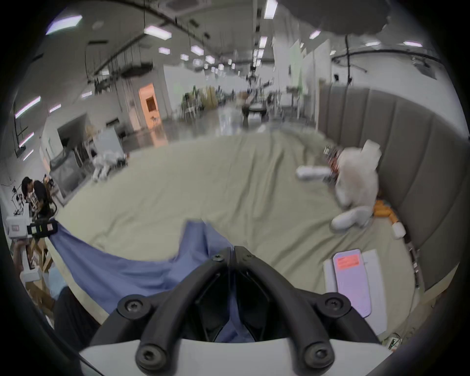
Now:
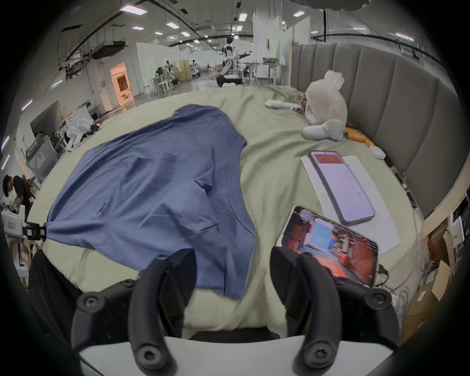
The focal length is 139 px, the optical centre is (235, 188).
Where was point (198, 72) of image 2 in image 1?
[224, 99]
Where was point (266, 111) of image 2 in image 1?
[298, 185]
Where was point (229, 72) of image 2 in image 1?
[253, 101]
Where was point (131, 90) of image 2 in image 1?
[159, 113]
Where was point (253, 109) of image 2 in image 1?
[284, 181]
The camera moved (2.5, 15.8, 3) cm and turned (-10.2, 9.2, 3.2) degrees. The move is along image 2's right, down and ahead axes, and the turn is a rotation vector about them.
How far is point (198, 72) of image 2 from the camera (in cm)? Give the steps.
In image 1: (224, 99)
Lens distortion: too large to triangulate
Depth ≈ 512.0 cm
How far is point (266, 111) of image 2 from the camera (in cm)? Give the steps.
In image 1: (298, 185)
Lens distortion: too large to triangulate
Depth ≈ 41.0 cm
